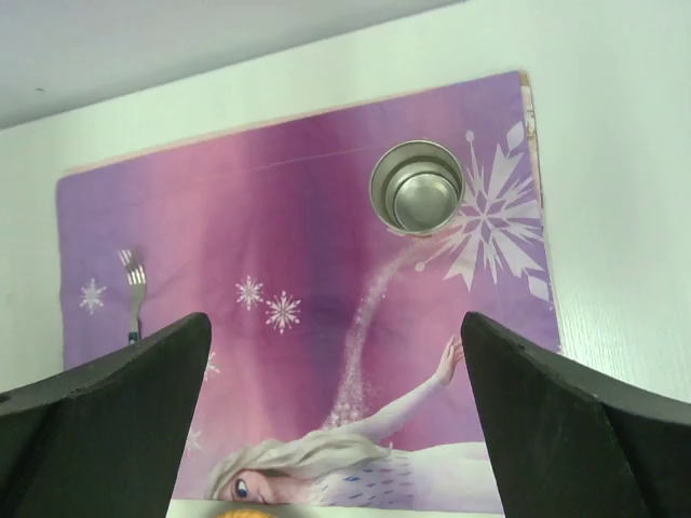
The camera depth at the spot at 460,489 is 0.392 m.
The actual distance between the spot at 460,489 and the spot at 457,136 is close to 0.336 m.
The spot at 131,300 is farther from the camera than the spot at 674,186 by 0.148 m.
The z-distance from the camera to the spot at 636,19 is 0.378 m.
The distance of the spot at 444,87 from the spot at 636,19 is about 0.175 m.
The spot at 171,185 lies at roughly 0.501 m from the camera.
